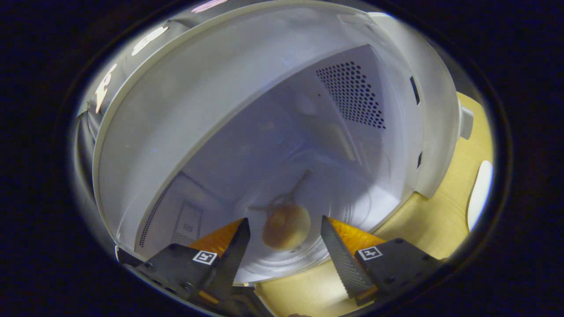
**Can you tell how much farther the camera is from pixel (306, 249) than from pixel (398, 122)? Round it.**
9 cm

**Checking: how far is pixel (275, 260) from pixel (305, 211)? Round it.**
10 cm

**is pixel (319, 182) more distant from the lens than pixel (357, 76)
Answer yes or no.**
yes

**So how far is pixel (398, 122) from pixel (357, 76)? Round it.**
4 cm

